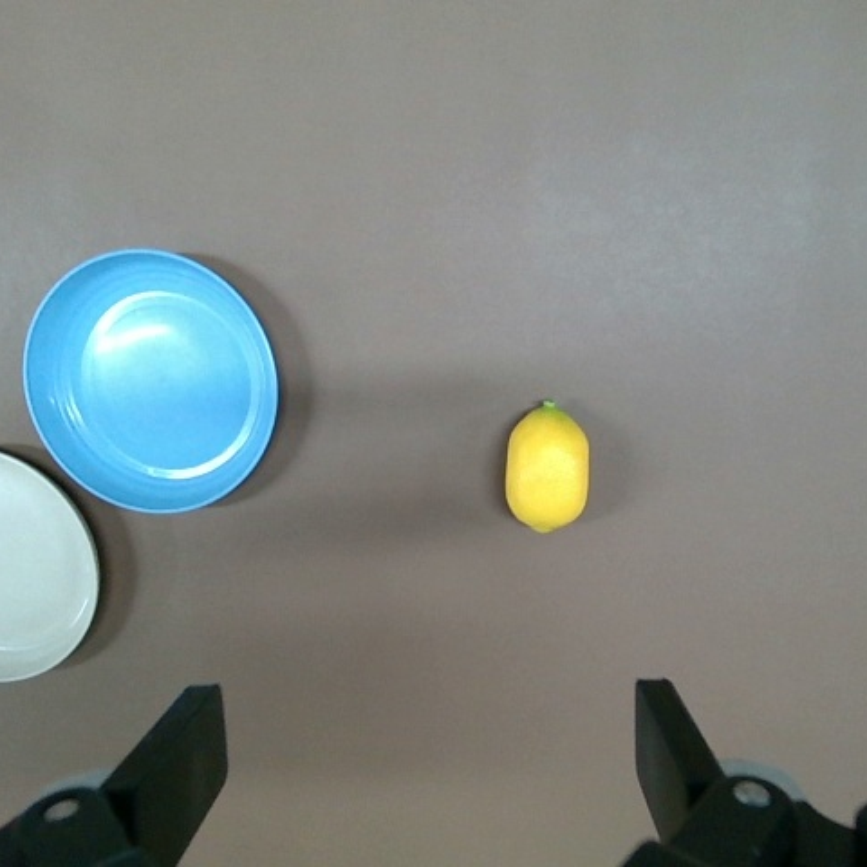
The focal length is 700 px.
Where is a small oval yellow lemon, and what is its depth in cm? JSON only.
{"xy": [546, 470], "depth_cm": 47.1}
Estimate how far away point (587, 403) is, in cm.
51.9
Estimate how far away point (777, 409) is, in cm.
50.8
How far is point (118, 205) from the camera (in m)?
0.521
